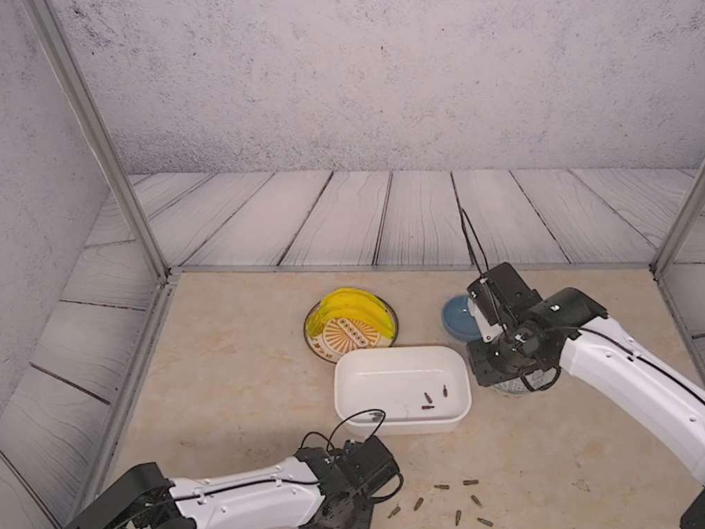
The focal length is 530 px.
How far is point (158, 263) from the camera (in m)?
1.231
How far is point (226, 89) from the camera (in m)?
0.948
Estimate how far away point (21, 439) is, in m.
0.793
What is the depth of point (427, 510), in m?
0.875
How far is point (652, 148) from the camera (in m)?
1.038
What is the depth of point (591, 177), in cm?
108.9
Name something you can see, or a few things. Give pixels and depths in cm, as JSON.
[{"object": "yellow banana bunch", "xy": [344, 302], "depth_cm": 109.3}]
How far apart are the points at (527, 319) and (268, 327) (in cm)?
67.6
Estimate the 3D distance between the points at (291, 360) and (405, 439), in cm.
28.9
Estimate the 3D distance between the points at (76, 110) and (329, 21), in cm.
47.6
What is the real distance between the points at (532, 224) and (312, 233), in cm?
49.5
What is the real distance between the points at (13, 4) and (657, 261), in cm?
132.8
